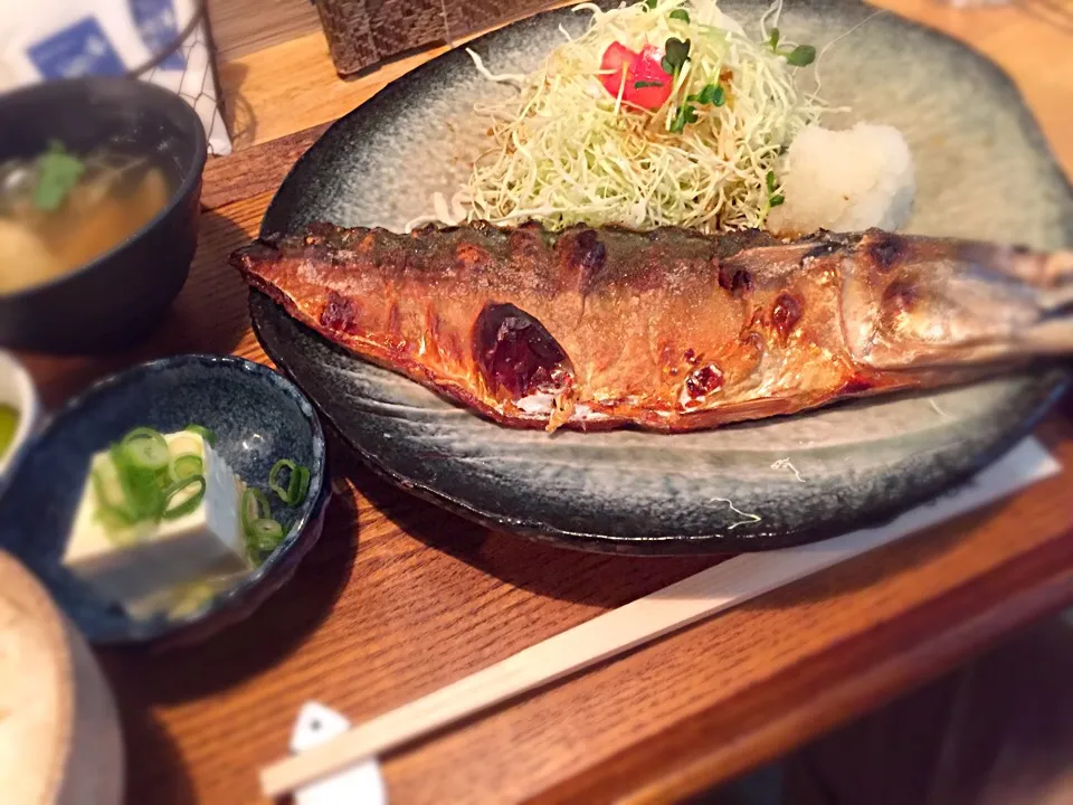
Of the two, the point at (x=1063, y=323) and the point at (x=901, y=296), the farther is the point at (x=901, y=296).
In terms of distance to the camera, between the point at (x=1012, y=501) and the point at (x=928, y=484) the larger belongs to the point at (x=928, y=484).
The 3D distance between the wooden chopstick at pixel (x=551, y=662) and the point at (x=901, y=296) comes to 0.126 m.
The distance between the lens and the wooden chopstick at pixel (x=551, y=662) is 0.255 m.
